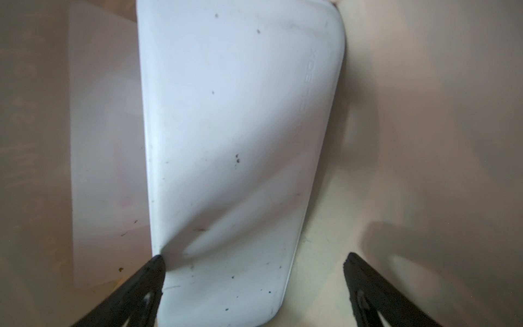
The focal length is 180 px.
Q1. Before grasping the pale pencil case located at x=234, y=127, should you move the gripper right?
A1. no

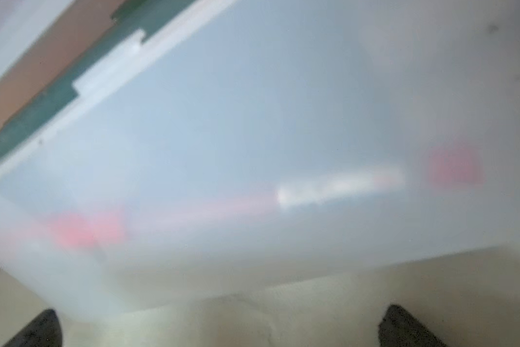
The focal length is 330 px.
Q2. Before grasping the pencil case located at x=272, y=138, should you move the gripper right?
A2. yes

